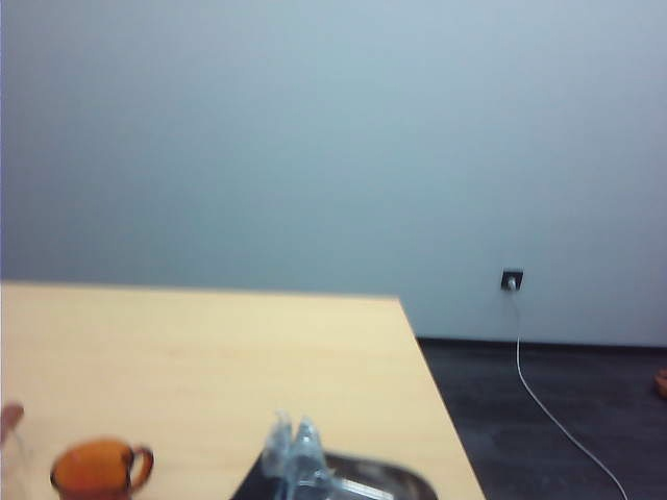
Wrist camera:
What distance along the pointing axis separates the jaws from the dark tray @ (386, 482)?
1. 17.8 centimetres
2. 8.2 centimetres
1
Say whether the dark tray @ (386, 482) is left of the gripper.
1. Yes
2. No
2
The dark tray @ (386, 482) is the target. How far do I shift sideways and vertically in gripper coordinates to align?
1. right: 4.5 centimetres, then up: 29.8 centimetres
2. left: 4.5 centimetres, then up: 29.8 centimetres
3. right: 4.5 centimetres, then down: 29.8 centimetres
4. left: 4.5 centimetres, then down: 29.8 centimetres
3
